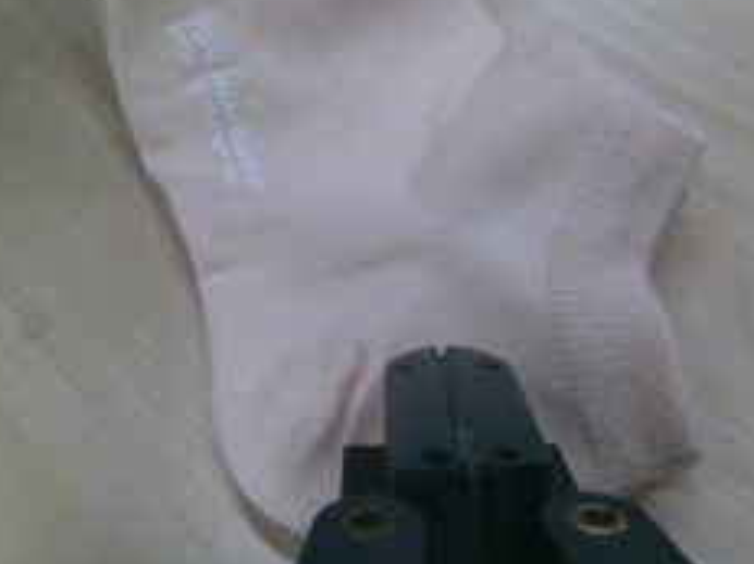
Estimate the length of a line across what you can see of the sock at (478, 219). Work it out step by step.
Actual span ≈ 8.4 cm
Edges: (192, 256), (681, 193)
Apparent span = √((681 − 192)² + (256 − 193)²) = 493 px
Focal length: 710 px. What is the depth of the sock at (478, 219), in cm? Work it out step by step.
Depth = focal length × actual span ÷ apparent span = 710 × 8.4 ÷ 493 = 12.1 cm
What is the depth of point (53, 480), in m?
0.118
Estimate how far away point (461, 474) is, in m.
0.074
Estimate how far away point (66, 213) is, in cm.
14.7
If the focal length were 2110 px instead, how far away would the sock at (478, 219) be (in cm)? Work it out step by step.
Depth = focal length × actual span ÷ apparent span = 2110 × 8.4 ÷ 493 = 36.0 cm
